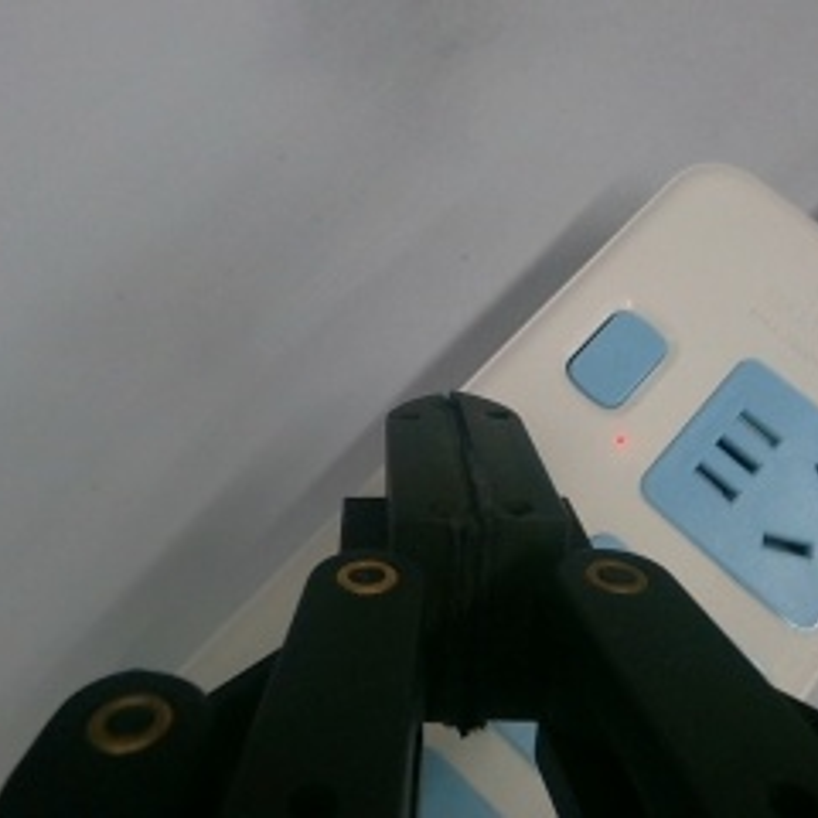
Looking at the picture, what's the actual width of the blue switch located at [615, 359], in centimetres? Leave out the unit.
1.2
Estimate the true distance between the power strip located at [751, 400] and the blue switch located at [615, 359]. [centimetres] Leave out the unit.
2.4
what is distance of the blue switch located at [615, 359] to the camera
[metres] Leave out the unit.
0.128
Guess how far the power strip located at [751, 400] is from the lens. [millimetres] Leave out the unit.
126
